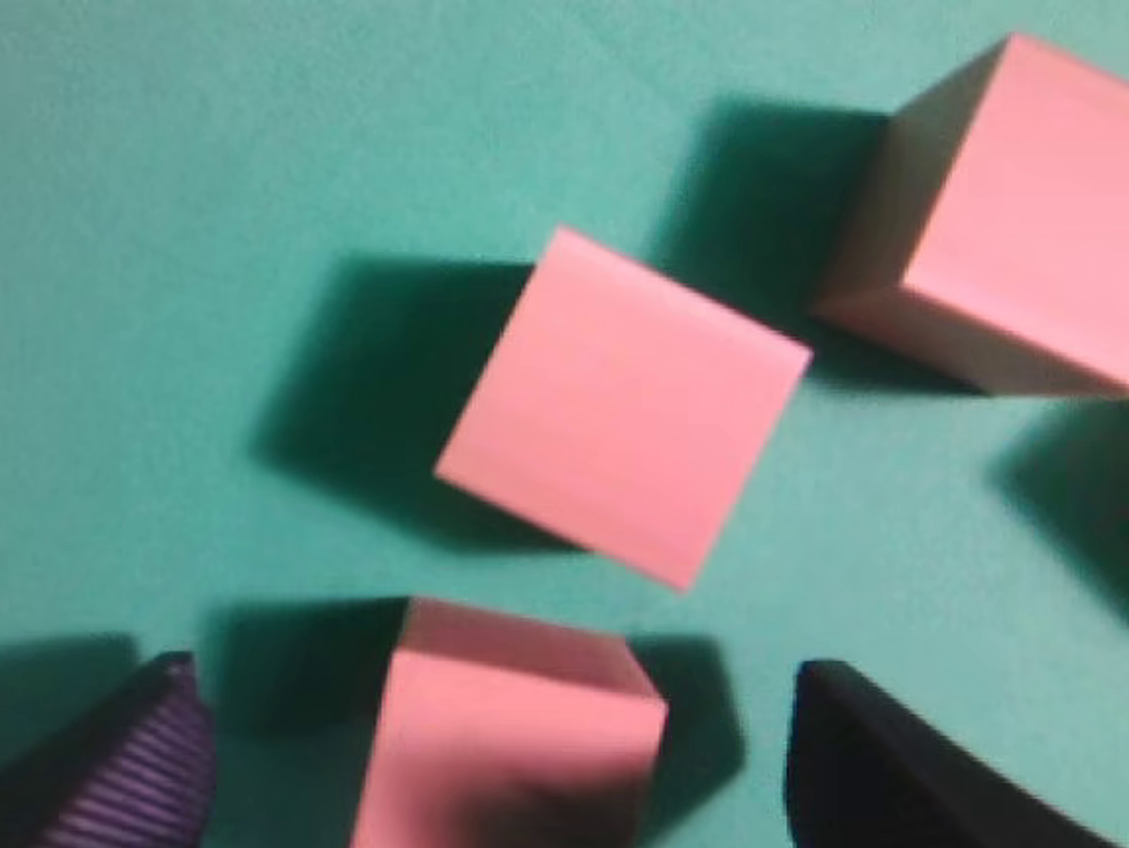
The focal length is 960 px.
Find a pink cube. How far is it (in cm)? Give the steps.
Location: (520, 728)
Endpoints: (372, 754), (638, 812)
Size in the image = sqrt((638 - 372)^2 + (812 - 754)^2) = 272 px
Physical size ≈ 2.9 cm
Distance from the camera = focal length * physical size / size in the image = 960 * 2.9 / 272 = 10.2 cm
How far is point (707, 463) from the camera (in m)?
0.103
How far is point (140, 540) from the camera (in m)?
0.129
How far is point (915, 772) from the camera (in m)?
0.090
